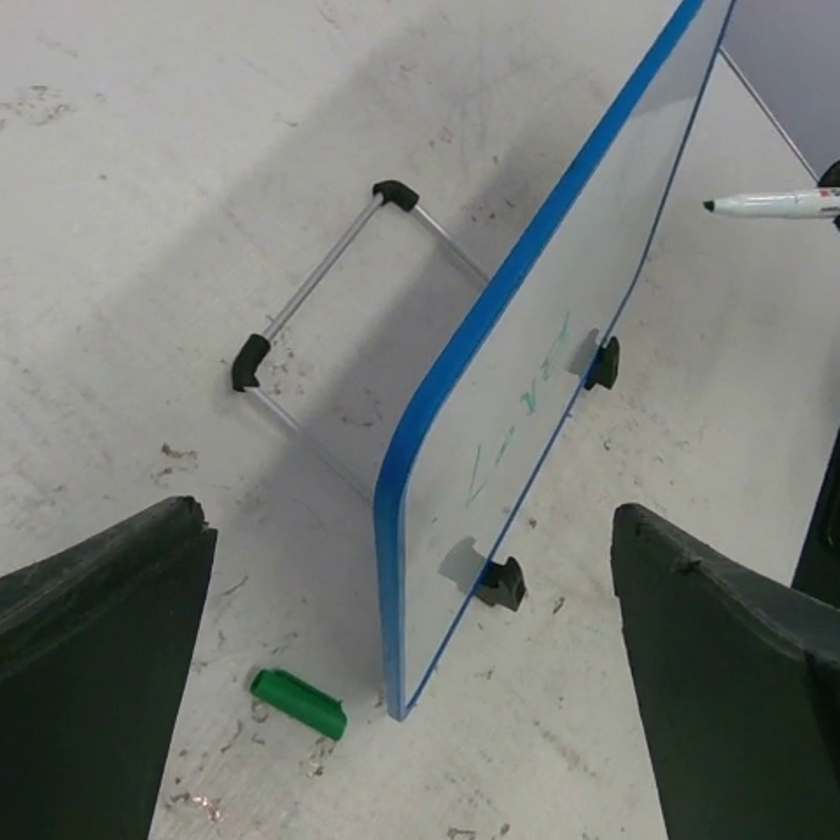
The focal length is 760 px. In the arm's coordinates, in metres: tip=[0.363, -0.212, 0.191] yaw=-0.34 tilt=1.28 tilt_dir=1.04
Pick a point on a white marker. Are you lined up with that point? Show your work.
White marker: pixel (819, 202)
Spot straight below the gripper: (394, 519)
Gap right in the picture ≈ 0.152 m
Gap up in the picture ≈ 0.127 m
Picture right, in the arm's axes = (cos(yaw), sin(yaw)) = (cos(-0.34), sin(-0.34)) = (0.943, -0.333)
Picture up, in the arm's axes = (-sin(yaw), cos(yaw)) = (0.333, 0.943)
Move = gap right * picture right + gap up * picture up = 0.152 * (0.943, -0.333) + 0.127 * (0.333, 0.943) = (0.186, 0.069) m
New position = tip + move = (0.363, -0.212) + (0.186, 0.069) = (0.549, -0.143) m
Length of the move = sqrt(0.186^2 + 0.069^2) = 0.198 m
Lined up (within 0.02 m)? 0.198 >= 0.02, so no
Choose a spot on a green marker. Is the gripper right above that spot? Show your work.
Green marker: pixel (279, 690)
Spot straight below the gripper: (394, 519)
Gap right in the picture ≈ 0.045 m (measured parallel to the ground, though from here the point appears left of the landing spot)
Gap up in the picture ≈ -0.032 m
Picture right, in the arm's axes = (cos(yaw), sin(yaw)) = (cos(-0.34), sin(-0.34)) = (0.943, -0.333)
Picture up, in the arm's axes = (-sin(yaw), cos(yaw)) = (0.333, 0.943)
Move = gap right * picture right + gap up * picture up = 0.045 * (0.943, -0.333) + (-0.032) * (0.333, 0.943) = (0.032, -0.045) m
New position = tip + move = (0.363, -0.212) + (0.032, -0.045) = (0.395, -0.257) m
Length of the move = sqrt(0.032^2 + (-0.045)^2) = 0.055 m
Lined up (within 0.02 m)? 0.055 >= 0.02, so no
